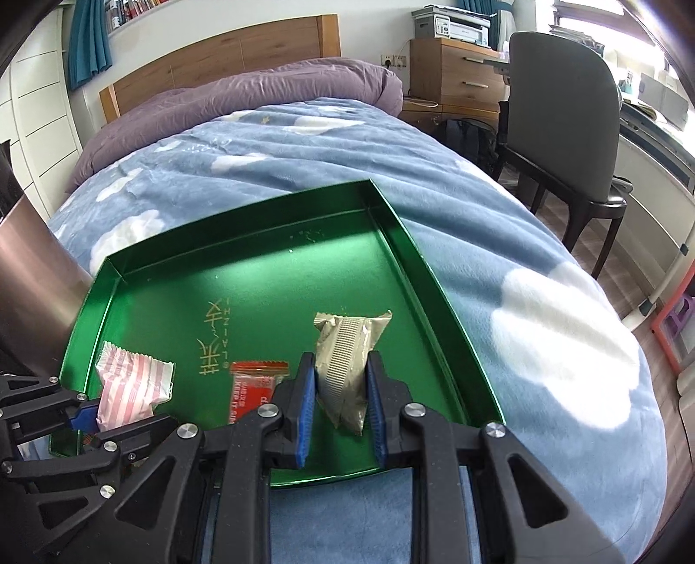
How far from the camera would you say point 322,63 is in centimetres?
85.1

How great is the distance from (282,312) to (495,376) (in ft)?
0.469

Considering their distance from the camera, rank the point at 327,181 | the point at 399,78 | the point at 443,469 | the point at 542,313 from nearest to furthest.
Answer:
the point at 443,469, the point at 542,313, the point at 327,181, the point at 399,78

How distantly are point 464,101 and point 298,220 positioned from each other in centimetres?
150.3

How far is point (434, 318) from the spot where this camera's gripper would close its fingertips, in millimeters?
63

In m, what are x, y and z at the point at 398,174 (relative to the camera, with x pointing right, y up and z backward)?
(0.070, 0.139, -0.296)

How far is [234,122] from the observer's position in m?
0.650

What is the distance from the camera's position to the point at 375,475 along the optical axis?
106 mm

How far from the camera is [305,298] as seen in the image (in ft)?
0.611

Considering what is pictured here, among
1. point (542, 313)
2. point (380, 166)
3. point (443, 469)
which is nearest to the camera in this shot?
point (443, 469)

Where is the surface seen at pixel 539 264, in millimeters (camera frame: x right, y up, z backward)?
(174, 23, -185)

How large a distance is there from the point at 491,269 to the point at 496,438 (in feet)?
0.491

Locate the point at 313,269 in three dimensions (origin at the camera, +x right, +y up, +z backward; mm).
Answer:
(-20, 16, -204)

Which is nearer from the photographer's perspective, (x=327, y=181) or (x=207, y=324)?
(x=207, y=324)

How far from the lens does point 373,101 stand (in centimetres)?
85.8

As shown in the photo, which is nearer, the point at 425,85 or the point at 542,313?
the point at 542,313

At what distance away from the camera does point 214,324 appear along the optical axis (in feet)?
0.585

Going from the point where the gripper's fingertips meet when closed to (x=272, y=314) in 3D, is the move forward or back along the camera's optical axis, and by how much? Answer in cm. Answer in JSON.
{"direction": "forward", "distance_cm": 5.1}

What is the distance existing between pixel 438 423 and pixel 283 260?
175 millimetres

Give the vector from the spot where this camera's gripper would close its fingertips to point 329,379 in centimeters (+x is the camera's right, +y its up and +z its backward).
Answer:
(-0.5, -0.1, 2.2)

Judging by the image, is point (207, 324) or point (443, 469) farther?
point (207, 324)

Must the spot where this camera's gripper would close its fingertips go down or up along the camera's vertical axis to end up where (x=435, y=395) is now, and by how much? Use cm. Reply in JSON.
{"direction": "down", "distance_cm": 2.1}

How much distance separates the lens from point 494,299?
0.164 m

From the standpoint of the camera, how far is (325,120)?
49.8cm

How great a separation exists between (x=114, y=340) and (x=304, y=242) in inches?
7.89

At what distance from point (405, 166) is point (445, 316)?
0.239m

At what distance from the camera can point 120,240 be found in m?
0.273
